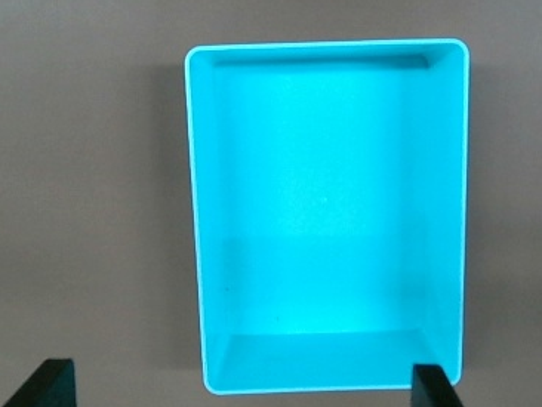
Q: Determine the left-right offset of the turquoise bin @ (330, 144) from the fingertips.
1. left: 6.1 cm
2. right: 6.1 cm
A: 2
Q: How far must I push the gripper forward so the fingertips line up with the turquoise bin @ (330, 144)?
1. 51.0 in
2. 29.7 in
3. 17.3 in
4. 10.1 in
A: 3
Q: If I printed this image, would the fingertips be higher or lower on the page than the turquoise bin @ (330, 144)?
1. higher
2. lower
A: 2
